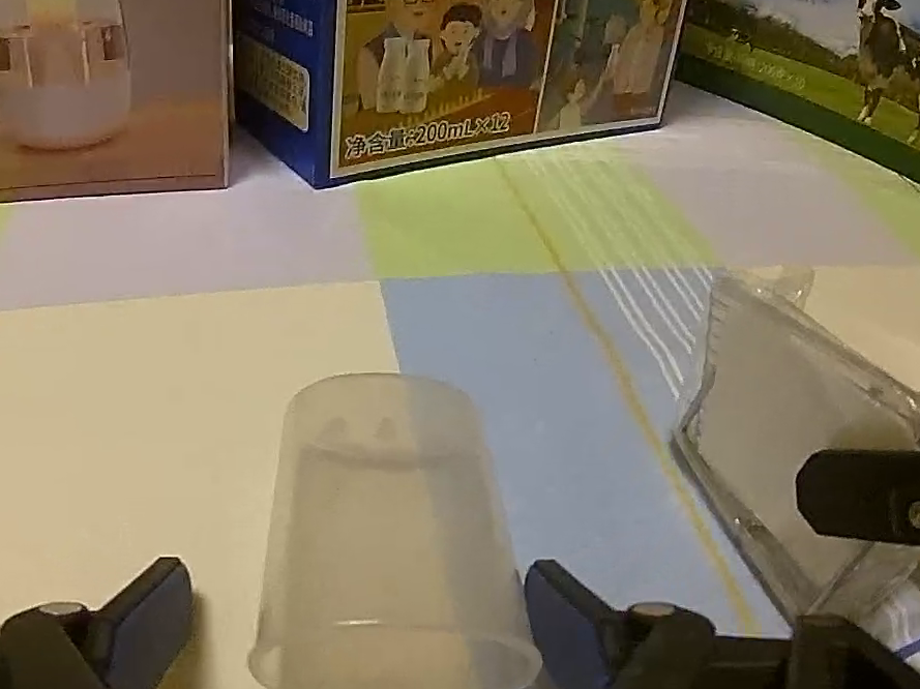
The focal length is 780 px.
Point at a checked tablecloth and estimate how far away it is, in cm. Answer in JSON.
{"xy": [69, 372], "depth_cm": 22.5}
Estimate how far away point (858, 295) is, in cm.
28.9
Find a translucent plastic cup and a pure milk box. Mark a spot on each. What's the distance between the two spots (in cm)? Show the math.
Translucent plastic cup: at (391, 546), depth ~ 14.1 cm
Pure milk box: at (868, 8), depth ~ 36.8 cm
Difference across the image ~ 41.4 cm
Depth difference = 36.8 - 14.1 = 22.7 cm
Distance = sqrt(difference across the image**2 + depth difference**2) = sqrt(41.4**2 + 22.7**2) = 47.2 cm
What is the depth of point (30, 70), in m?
0.264
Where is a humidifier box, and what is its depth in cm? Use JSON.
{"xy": [61, 8], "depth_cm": 25.0}
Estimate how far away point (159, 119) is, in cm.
28.9
